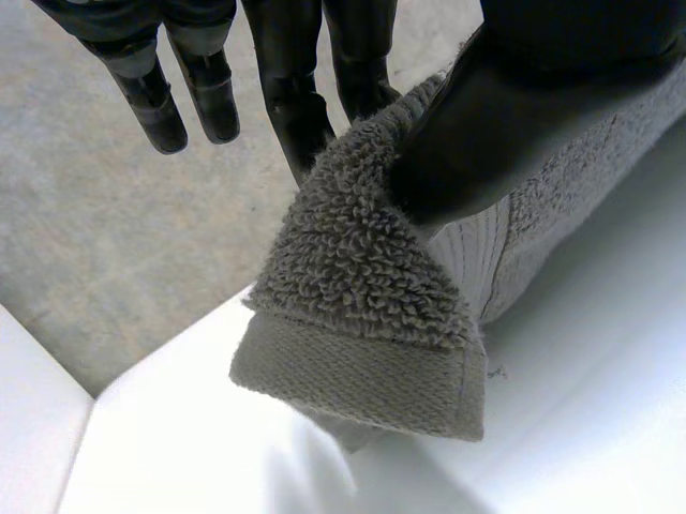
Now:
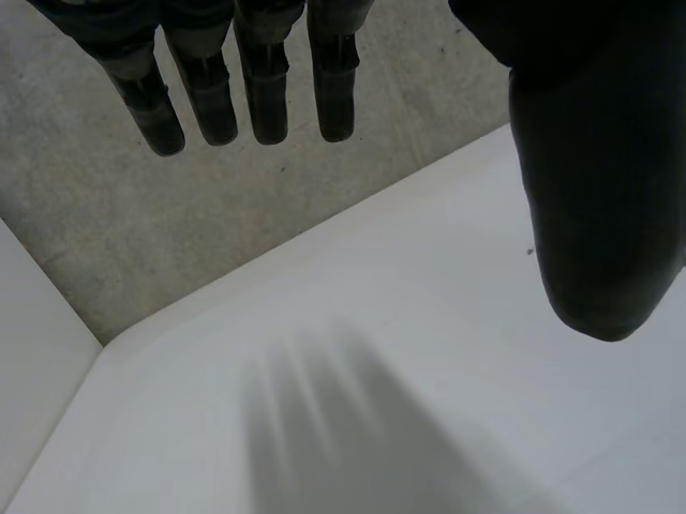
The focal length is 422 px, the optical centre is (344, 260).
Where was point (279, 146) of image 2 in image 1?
[248, 187]
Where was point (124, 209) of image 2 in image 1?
[105, 262]
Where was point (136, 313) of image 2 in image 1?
[124, 361]
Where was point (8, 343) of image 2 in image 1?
[10, 405]
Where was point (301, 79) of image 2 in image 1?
[262, 126]
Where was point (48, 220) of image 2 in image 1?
[29, 281]
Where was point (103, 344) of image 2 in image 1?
[94, 396]
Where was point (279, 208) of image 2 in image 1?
[253, 245]
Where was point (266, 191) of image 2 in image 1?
[239, 230]
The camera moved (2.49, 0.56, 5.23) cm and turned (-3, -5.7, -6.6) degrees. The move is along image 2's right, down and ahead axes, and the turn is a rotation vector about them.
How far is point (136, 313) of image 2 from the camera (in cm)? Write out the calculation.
Match in image 1: (124, 361)
Lens distortion: small
With the camera's turn undone = (124, 361) rotated by (3, 5.7, 6.6) degrees = (168, 312)
Disparity in x = 168 - 136 = 32 px
Pixels from centre = 168 - 344 = -176 px
Depth = (focal length · move right - pixels from centre · move ahead) / disparity = (422 · 2.49 - (-176) · 5.23) / 32 = (1050.78 - (-920.48)) / 32 = 1971.26 / 32 = 61.6 cm
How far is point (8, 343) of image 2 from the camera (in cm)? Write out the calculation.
Match in image 1: (10, 405)
Lens distortion: small
With the camera's turn undone = (10, 405) rotated by (3, 5.7, 6.6) degrees = (66, 338)
Disparity in x = 66 - 8 = 58 px
Pixels from centre = 66 - 344 = -278 px
Depth = (focal length · move right - pixels from centre · move ahead) / disparity = (422 · 2.49 - (-278) · 5.23) / 58 = (1050.78 - (-1453.94)) / 58 = 2504.72 / 58 = 43.2 cm
